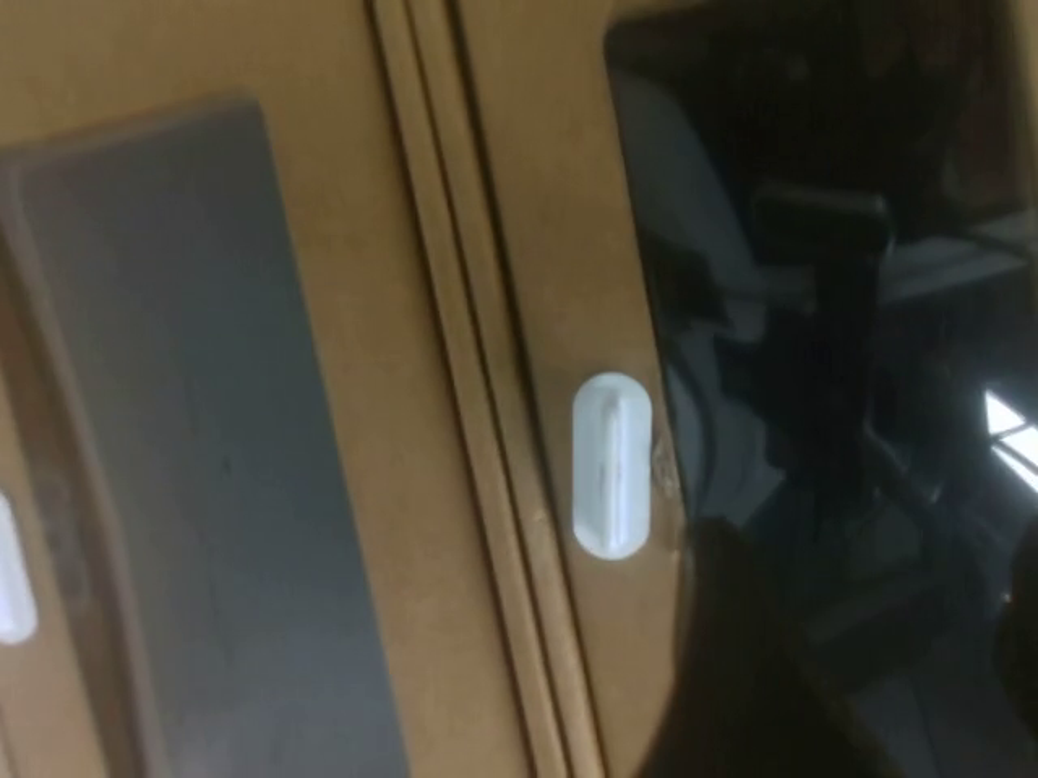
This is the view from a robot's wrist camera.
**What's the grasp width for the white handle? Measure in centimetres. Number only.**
1.6

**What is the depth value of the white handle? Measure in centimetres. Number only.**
20.3

